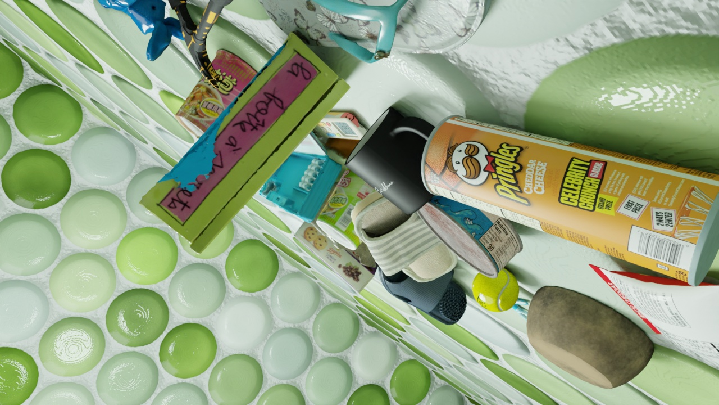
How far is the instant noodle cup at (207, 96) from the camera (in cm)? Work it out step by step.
Edges: (240, 57), (182, 125)
Actual span ≈ 12.4 cm
Apparent span = √((240 − 182)² + (125 − 57)²) = 89 px
Focal length ≈ 520 px
Distance = focal length × actual span / apparent span = 520 × 12.4 / 89 = 72.4 cm
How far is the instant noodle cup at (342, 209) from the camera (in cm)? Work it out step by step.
Edges: (366, 183), (333, 240)
Actual span ≈ 9.5 cm
Apparent span = √((366 − 333)² + (240 − 183)²) = 66 px
Distance = focal length × actual span / apparent span = 520 × 9.5 / 66 = 74.8 cm
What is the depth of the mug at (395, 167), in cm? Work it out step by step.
Edges: (360, 139), (433, 195)
Actual span ≈ 9.5 cm
Apparent span = √((433 − 360)² + (195 − 139)²) = 92 px
Distance = focal length × actual span / apparent span = 520 × 9.5 / 92 = 53.7 cm
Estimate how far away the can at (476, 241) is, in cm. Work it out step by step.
Edges: (434, 195), (506, 264)
Actual span ≈ 11.6 cm
Apparent span = √((506 − 434)² + (264 − 195)²) = 100 px
Distance = focal length × actual span / apparent span = 520 × 11.6 / 100 = 60.3 cm
